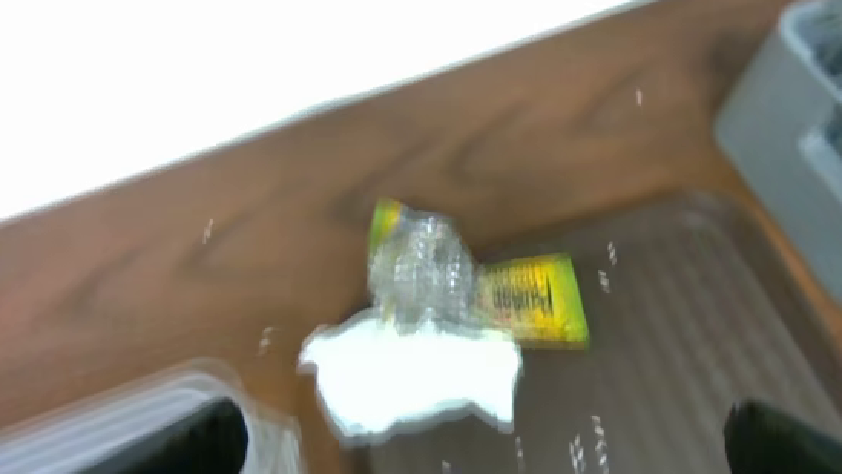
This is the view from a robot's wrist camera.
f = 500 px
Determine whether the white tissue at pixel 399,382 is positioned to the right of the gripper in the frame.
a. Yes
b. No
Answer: b
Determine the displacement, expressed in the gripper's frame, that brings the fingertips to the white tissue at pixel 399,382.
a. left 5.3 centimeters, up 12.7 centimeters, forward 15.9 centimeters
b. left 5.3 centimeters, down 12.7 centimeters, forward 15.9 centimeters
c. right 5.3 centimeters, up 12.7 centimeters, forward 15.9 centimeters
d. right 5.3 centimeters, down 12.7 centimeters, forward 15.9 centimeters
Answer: b
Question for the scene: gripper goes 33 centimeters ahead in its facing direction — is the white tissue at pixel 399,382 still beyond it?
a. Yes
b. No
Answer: b
